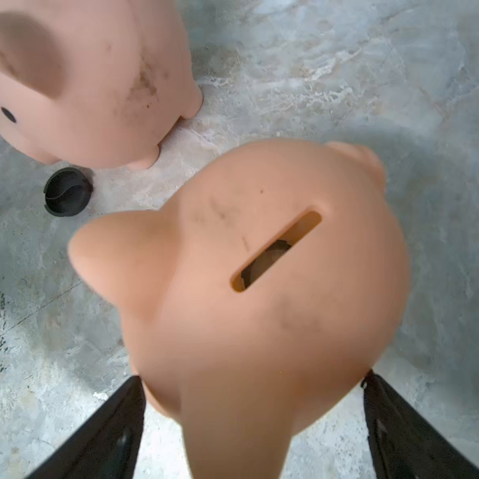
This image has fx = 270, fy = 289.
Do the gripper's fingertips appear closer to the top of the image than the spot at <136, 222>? no
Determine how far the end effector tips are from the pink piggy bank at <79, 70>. 14.3 centimetres
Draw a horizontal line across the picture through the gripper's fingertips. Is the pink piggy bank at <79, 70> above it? yes
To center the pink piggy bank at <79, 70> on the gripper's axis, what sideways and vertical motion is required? left: 7.6 centimetres / up: 9.6 centimetres
